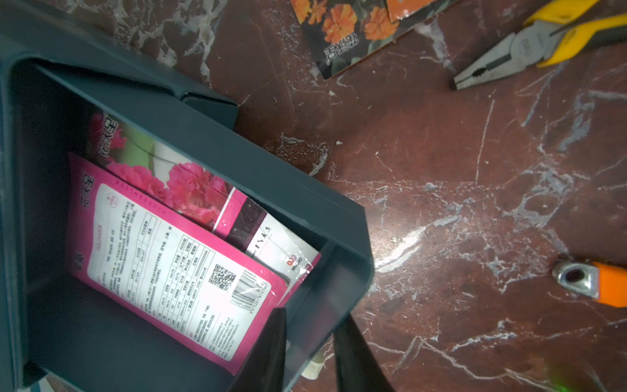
### How far left/right must the TCP travel to sit in line with the magenta packet at x=140, y=253?
(A) 127 millimeters right
(B) 127 millimeters left
(B)

### How far forward is the magenta packet at x=140, y=253, measured from the fingertips along where the gripper points?
(A) 66 millimeters
(B) 41 millimeters
(A)

